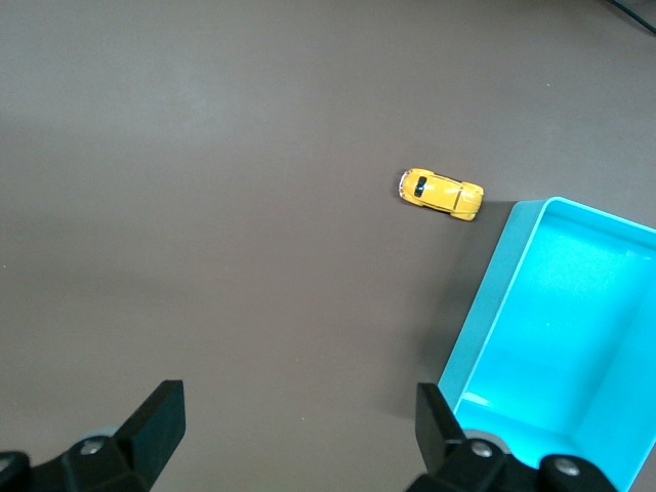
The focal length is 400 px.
- Quick one: depth of the surface at (x=482, y=124)? In cm, please. A rough figure will do.
- Estimated at 52 cm.
- Let me know the depth of the bin at pixel (x=574, y=319). In cm, please. A rough figure will do.
- Around 55 cm.
- the depth at the surface at (x=448, y=39)? In cm, please. A rough figure will do.
- The camera is 50 cm from the surface at (x=448, y=39).
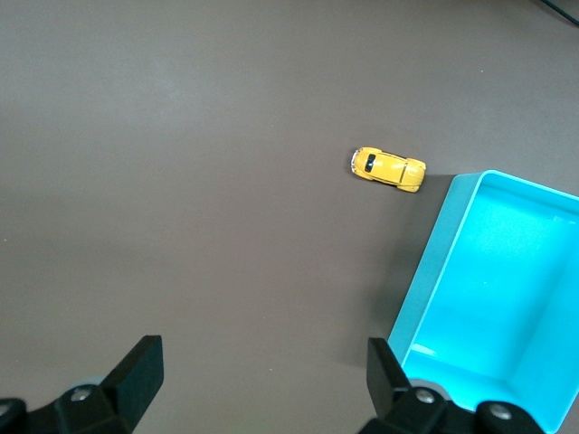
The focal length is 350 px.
- Quick one: depth of the surface at (x=308, y=273)? In cm, please. A rough figure will do.
- Estimated at 57 cm.
- Let me know the depth of the car at pixel (x=387, y=169). In cm, please. A rough figure will do.
- Around 51 cm.
- the depth at the surface at (x=54, y=274)? In cm, please. A rough figure will do.
- The camera is 59 cm from the surface at (x=54, y=274).
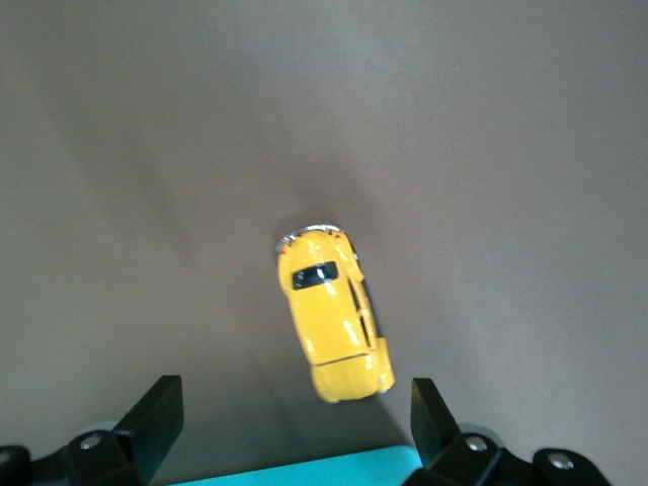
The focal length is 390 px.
- Quick one: depth of the surface at (x=438, y=369)? In cm, please. A rough figure will do.
- Estimated at 25 cm.
- Let me know the depth of the car at pixel (x=332, y=316). In cm, please. A rough figure will do.
- Around 21 cm.
- the depth at the surface at (x=319, y=337)? In cm, please. A rough figure will do.
- The camera is 21 cm from the surface at (x=319, y=337).
